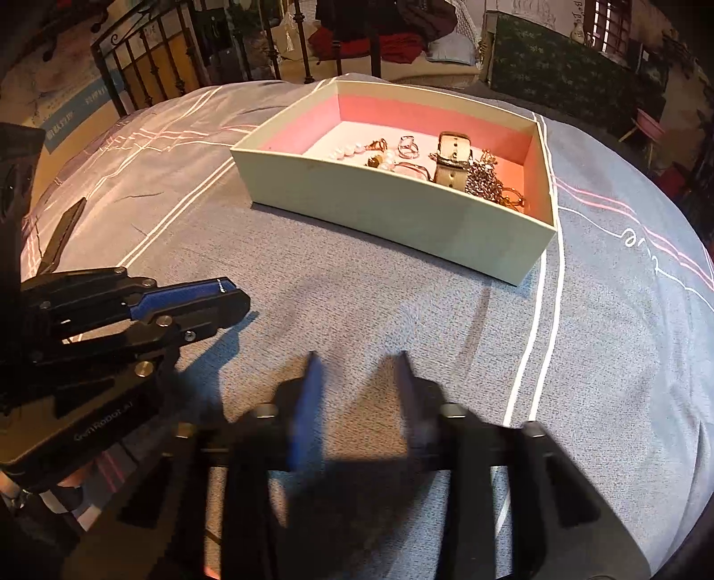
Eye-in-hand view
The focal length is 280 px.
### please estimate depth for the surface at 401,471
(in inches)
Around 3.8 in.

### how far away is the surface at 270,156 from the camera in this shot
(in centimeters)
14.5 cm, roughly.

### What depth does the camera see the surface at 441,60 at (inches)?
I'd say 36.7 in.

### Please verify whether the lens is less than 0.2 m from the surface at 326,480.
Yes.

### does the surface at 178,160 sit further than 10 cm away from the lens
Yes.

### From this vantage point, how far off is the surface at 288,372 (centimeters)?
It's 12.4 cm away.

